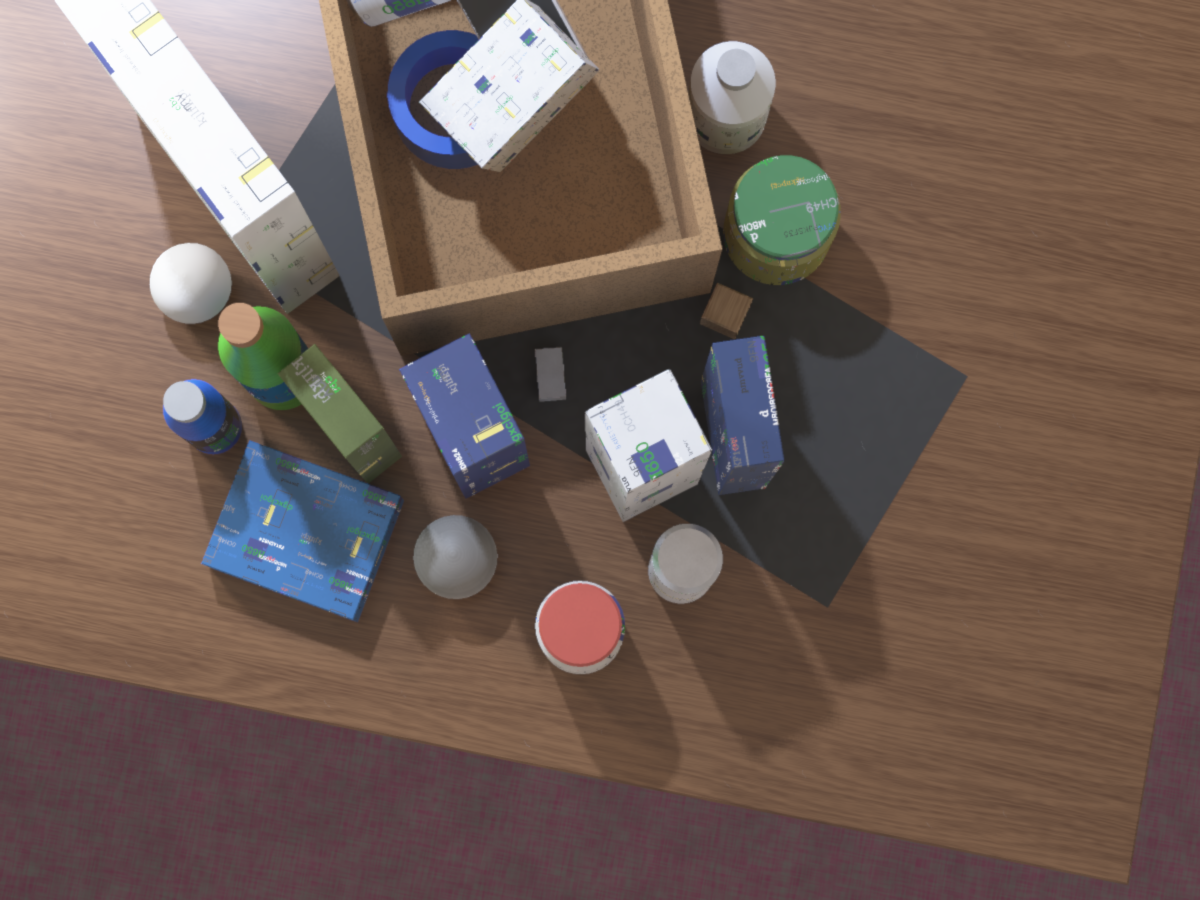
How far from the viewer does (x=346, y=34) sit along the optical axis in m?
1.779

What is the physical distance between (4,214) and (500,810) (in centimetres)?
107.5

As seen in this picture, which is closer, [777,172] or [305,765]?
[777,172]

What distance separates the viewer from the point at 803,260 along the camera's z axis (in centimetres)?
180.3

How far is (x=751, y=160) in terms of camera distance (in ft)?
6.227

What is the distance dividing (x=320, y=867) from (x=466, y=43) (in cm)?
117.9

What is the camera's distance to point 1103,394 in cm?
187.5

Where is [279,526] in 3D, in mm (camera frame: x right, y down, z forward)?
(-255, 61, 1818)

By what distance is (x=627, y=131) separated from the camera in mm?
1897

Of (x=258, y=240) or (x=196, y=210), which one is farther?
(x=196, y=210)

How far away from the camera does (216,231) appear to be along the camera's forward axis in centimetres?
188.8

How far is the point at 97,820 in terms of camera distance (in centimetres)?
268.0

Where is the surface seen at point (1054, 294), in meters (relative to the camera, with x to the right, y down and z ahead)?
(0.375, -0.128, 1.885)

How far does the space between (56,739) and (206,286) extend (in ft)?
3.418

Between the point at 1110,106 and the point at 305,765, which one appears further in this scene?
the point at 305,765

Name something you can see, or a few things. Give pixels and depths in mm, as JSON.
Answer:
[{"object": "box", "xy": [646, 445], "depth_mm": 1641}, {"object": "bottle", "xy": [731, 96], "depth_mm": 1786}]

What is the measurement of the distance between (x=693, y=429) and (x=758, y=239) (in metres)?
0.216

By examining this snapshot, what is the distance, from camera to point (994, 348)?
187.9cm
